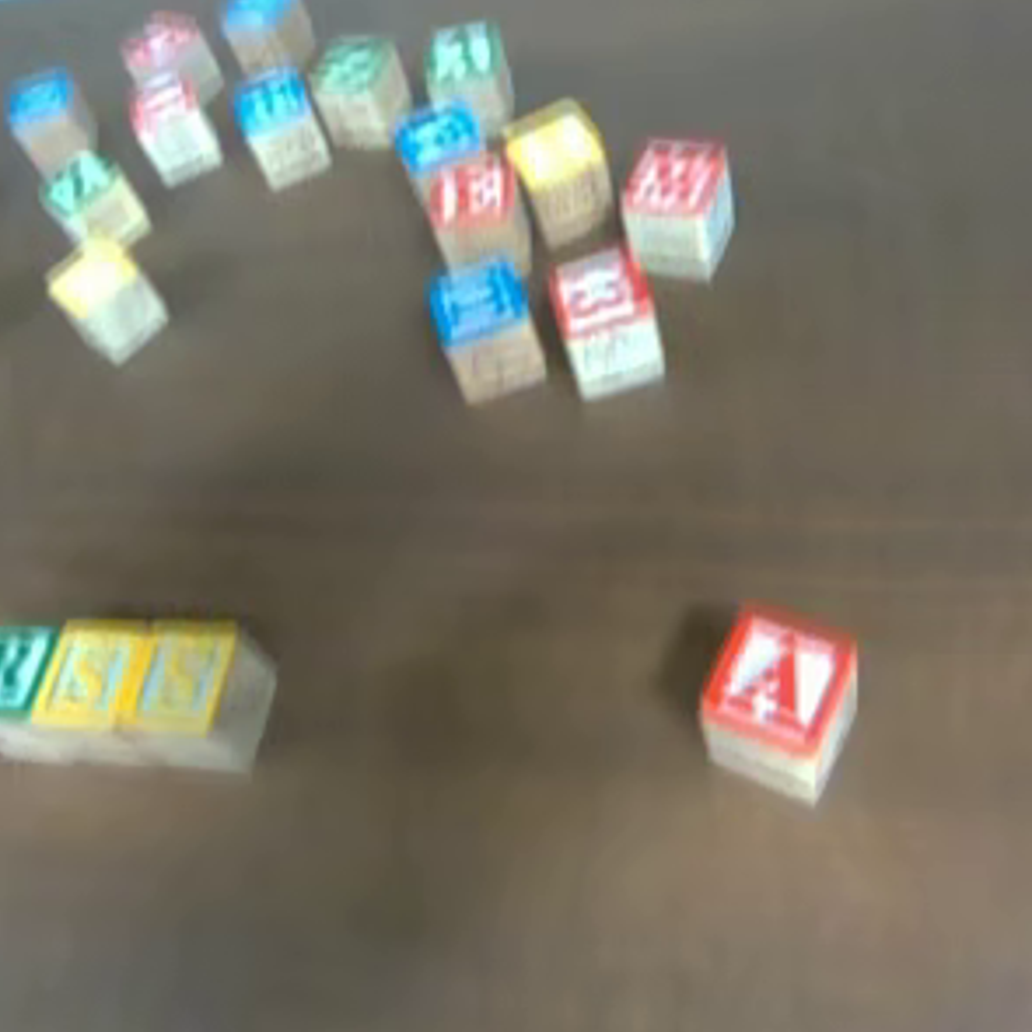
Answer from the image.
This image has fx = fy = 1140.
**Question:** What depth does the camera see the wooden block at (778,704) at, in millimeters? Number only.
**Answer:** 276

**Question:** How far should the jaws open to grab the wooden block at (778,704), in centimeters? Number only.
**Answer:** 3.4

